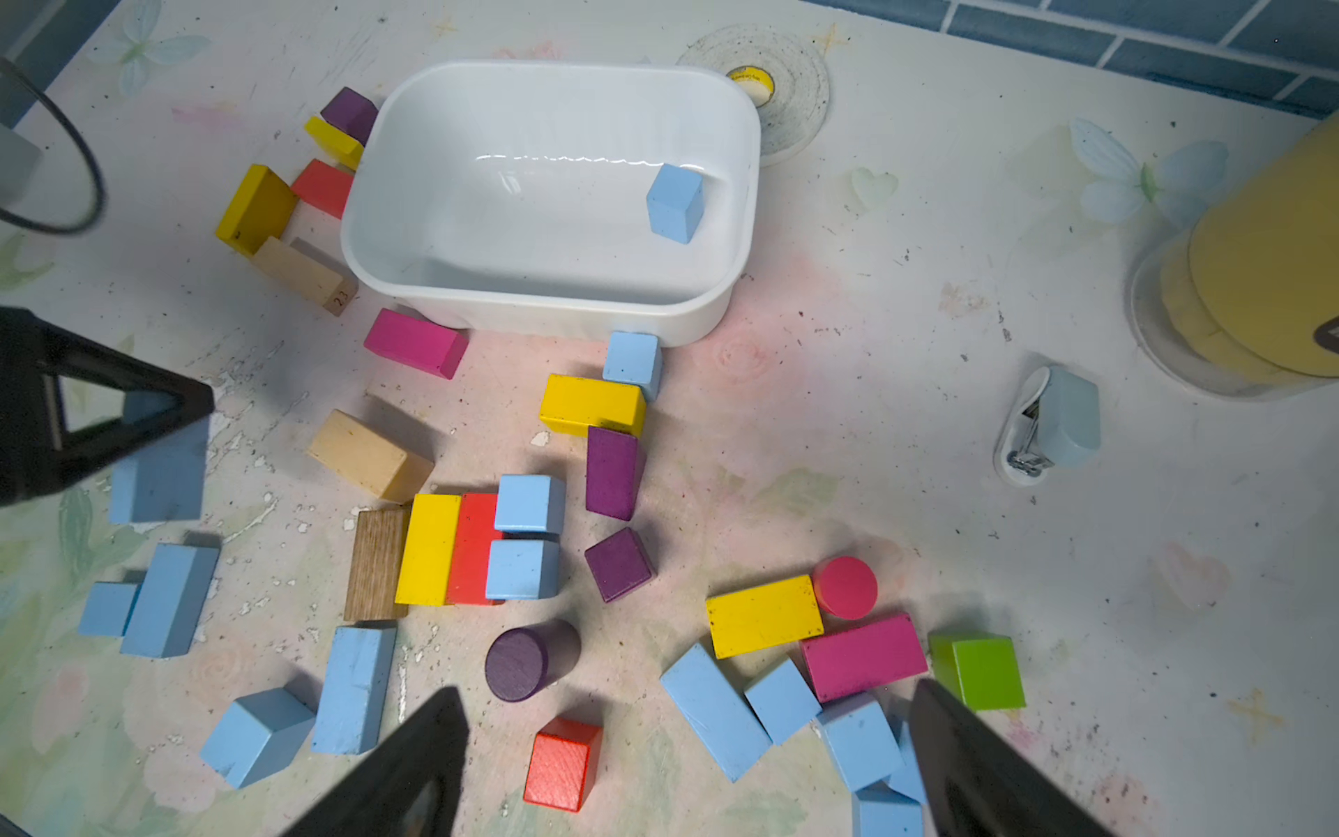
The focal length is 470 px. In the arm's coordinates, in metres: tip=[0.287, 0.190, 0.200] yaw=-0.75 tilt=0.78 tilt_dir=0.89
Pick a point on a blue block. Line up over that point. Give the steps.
Blue block: pixel (704, 695)
Going straight down, the gripper lands at: (699, 637)
Error right in the image ≈ 0.003 m
Error up in the image ≈ -0.026 m
Image right, in the arm's axes = (cos(yaw), sin(yaw)) = (cos(-0.75), sin(-0.75)) = (0.732, -0.682)
Image up, in the arm's axes = (-sin(yaw), cos(yaw)) = (0.682, 0.732)
Move = error right × image right + error up × image up = 0.003 × (0.732, -0.682) + (-0.026) × (0.682, 0.732) = (-0.016, -0.021) m
New position = tip + move = (0.287, 0.190) + (-0.016, -0.021) = (0.271, 0.169) m
Distance to move = √((-0.016)² + (-0.021)²) = 0.026 m
Lined up to begin with (within 0.02 m)? 0.026 ≥ 0.02, so no
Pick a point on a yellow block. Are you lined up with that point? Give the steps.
Yellow block: pixel (760, 617)
Going straight down, the gripper lands at: (699, 637)
Error right in the image ≈ 0.034 m
Error up in the image ≈ 0.011 m
Image right, in the arm's axes = (cos(yaw), sin(yaw)) = (cos(-0.75), sin(-0.75)) = (0.732, -0.682)
Image up, in the arm's axes = (-sin(yaw), cos(yaw)) = (0.682, 0.732)
Move = error right × image right + error up × image up = 0.034 × (0.732, -0.682) + 0.011 × (0.682, 0.732) = (0.032, -0.015) m
New position = tip + move = (0.287, 0.190) + (0.032, -0.015) = (0.319, 0.175) m
Distance to move = √(0.032² + (-0.015)²) = 0.035 m
Lined up (within 0.02 m)? 0.035 ≥ 0.02, so no
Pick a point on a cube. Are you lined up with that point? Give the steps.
Cube: pixel (676, 190)
Going straight down, the gripper lands at: (699, 637)
Error right in the image ≈ -0.013 m
Error up in the image ≈ 0.261 m
Image right, in the arm's axes = (cos(yaw), sin(yaw)) = (cos(-0.75), sin(-0.75)) = (0.732, -0.682)
Image up, in the arm's axes = (-sin(yaw), cos(yaw)) = (0.682, 0.732)
Move = error right × image right + error up × image up = -0.013 × (0.732, -0.682) + 0.261 × (0.682, 0.732) = (0.168, 0.200) m
New position = tip + move = (0.287, 0.190) + (0.168, 0.200) = (0.455, 0.390) m
Distance to move = √(0.168² + 0.200²) = 0.261 m
Lined up (within 0.02 m)? 0.261 ≥ 0.02, so no
